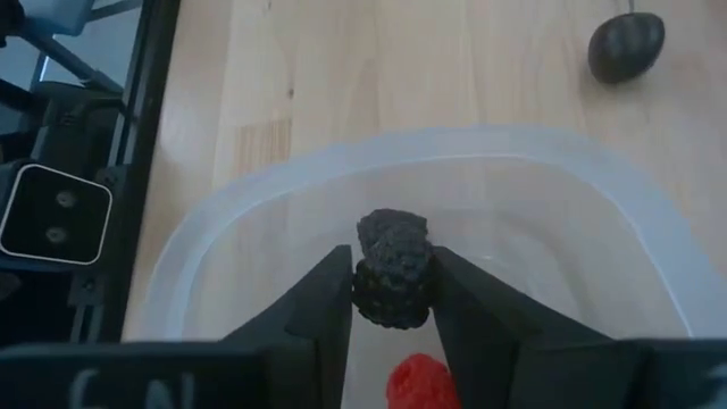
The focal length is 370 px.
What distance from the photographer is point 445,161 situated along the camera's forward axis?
0.16m

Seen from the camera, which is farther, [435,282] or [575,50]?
[575,50]

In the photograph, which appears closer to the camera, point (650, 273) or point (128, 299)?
point (650, 273)

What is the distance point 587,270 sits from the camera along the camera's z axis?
134mm

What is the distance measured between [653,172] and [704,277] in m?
0.04

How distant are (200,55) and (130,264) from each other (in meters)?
0.13

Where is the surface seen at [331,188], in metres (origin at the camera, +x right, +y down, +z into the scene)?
(-0.015, -0.008, 0.176)

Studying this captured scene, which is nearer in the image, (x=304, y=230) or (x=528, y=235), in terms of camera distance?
(x=528, y=235)

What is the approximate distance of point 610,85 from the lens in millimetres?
151

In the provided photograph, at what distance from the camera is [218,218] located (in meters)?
0.19

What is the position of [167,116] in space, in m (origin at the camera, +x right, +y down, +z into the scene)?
(-0.120, -0.054, 0.226)

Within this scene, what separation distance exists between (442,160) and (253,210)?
0.312ft

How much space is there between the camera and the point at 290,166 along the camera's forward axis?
0.19 meters

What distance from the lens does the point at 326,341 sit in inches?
2.69

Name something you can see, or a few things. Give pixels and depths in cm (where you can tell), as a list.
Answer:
- red berry [419, 381]
- dark bumpy berry [393, 245]: 10.0 cm

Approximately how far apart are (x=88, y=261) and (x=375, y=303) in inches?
6.39

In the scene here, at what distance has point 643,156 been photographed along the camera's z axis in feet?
0.46

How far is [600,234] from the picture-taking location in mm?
136
